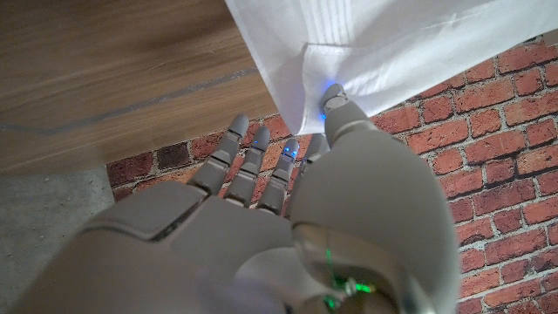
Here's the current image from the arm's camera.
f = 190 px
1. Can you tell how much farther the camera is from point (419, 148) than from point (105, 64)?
36 centimetres.
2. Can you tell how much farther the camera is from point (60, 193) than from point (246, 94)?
12 centimetres.
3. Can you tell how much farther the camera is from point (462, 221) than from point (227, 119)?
10 centimetres.
